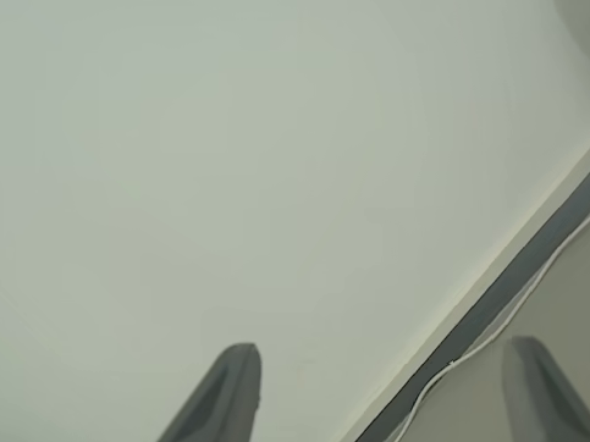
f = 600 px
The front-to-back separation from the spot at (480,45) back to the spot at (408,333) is 21 centimetres.
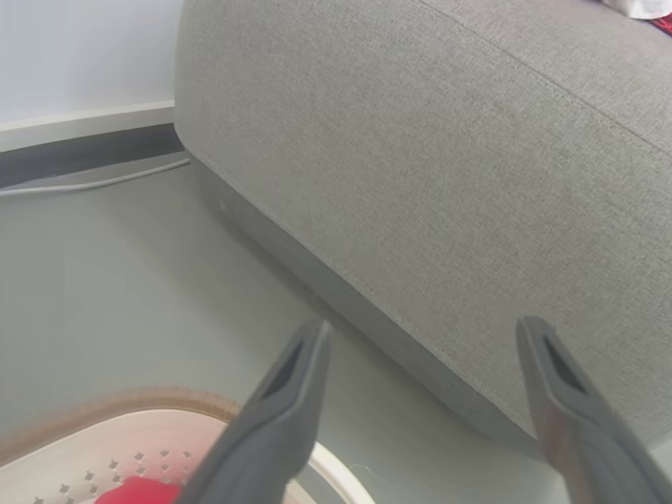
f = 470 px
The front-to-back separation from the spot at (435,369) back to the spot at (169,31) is 26 centimetres.
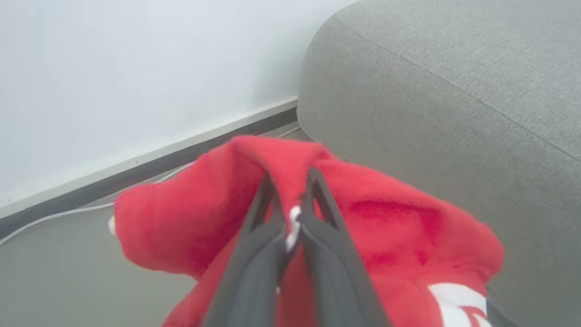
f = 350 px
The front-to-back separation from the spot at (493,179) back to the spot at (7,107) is 13 centimetres.
